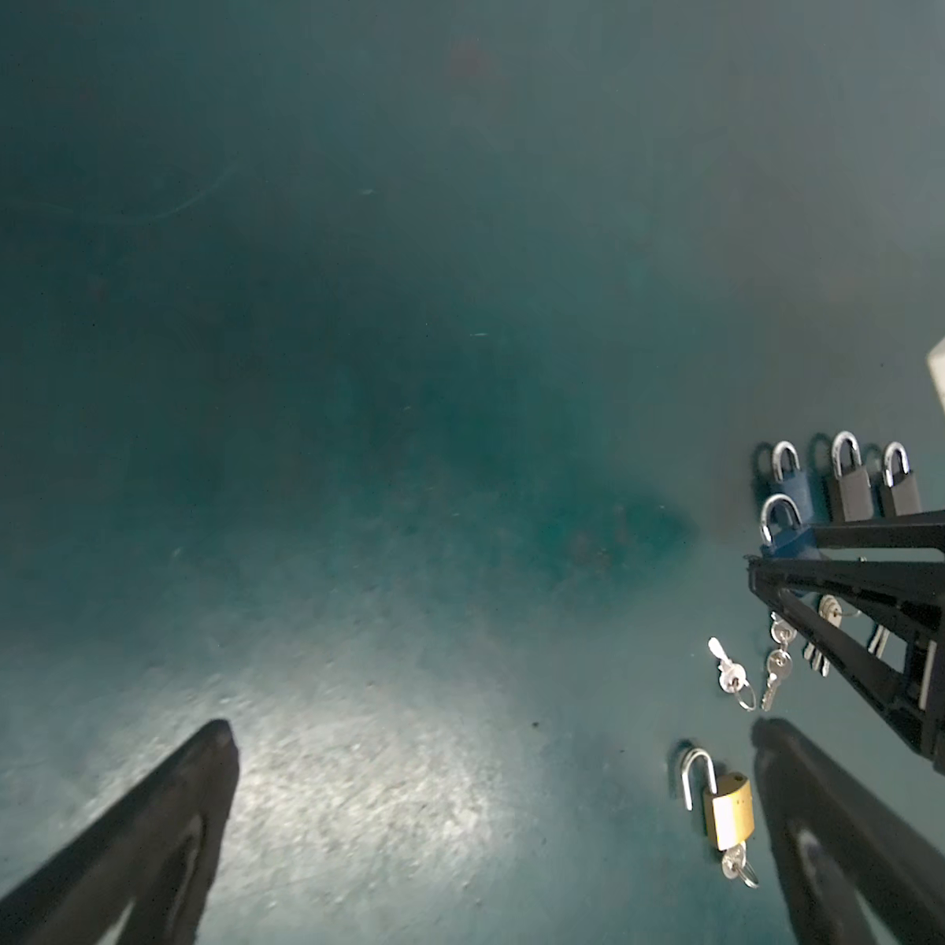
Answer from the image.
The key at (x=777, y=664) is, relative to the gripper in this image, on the right.
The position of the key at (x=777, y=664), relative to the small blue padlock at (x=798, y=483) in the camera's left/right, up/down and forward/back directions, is 1 cm to the left, 9 cm down and 0 cm back.
